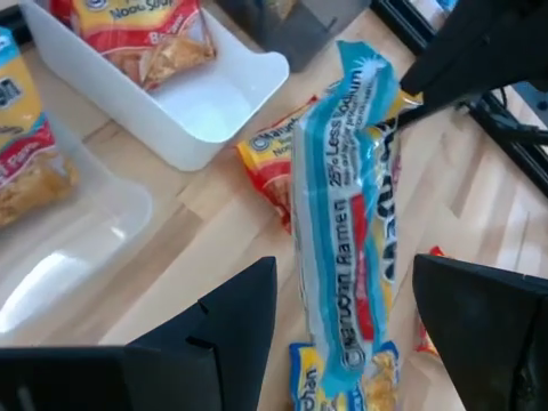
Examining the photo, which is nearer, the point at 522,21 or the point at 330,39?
the point at 522,21

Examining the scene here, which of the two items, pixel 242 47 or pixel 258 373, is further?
pixel 242 47

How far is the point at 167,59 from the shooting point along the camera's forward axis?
35.7 centimetres

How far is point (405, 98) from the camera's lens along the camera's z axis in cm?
13.6

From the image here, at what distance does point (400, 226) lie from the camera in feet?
1.56

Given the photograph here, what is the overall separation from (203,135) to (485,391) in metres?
0.36

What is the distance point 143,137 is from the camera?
13.81 inches

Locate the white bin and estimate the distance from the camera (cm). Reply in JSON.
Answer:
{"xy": [199, 109], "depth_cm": 39.9}

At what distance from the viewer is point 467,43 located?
0.13 metres

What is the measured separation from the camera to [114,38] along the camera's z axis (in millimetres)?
319

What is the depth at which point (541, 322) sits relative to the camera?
2.21 inches

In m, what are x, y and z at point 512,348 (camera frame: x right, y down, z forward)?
(0.041, 0.025, 0.059)

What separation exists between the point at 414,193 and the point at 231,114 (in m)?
0.28

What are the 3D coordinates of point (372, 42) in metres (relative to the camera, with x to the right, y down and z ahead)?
(0.160, -0.263, 0.585)

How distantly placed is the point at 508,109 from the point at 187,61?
0.62 meters

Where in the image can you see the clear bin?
(56,268)

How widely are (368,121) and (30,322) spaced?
284 mm

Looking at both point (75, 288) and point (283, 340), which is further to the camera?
point (283, 340)

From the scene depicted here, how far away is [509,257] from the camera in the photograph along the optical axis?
555 mm
